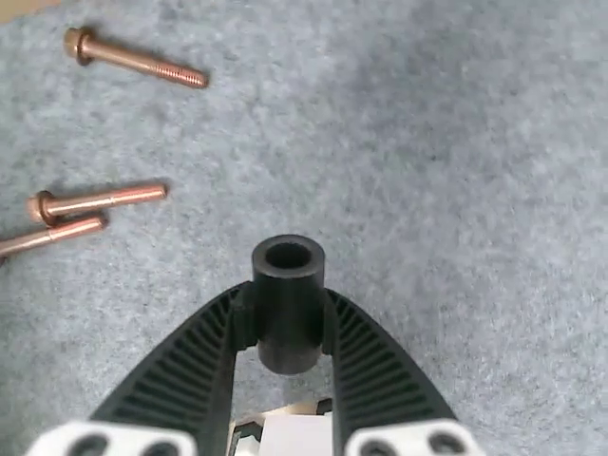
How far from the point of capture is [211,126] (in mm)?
245

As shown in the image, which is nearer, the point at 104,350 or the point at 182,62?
the point at 182,62

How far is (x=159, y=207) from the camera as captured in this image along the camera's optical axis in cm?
25.1

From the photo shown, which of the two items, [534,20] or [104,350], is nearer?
[534,20]

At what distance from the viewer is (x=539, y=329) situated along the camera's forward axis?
259 millimetres

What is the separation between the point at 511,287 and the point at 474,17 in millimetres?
155

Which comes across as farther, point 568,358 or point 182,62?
point 568,358

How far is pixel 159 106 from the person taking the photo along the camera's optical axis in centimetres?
24.4

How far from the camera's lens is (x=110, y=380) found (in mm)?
264

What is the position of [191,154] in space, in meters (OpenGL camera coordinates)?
(-0.070, 0.043, -0.247)

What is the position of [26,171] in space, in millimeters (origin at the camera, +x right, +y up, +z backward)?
(-166, 33, -249)

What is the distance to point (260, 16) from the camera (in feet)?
0.78

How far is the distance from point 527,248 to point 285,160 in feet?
0.50

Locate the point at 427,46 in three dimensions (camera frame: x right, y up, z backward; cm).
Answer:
(6.4, 10.1, -23.9)

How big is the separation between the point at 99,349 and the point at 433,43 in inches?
10.44

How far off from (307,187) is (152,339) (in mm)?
132

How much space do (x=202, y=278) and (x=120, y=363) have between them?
0.241 ft

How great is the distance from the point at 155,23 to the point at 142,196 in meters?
0.10

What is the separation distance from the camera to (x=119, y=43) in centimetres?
24.0

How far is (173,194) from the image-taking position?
0.25 metres

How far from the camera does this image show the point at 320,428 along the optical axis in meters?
0.26
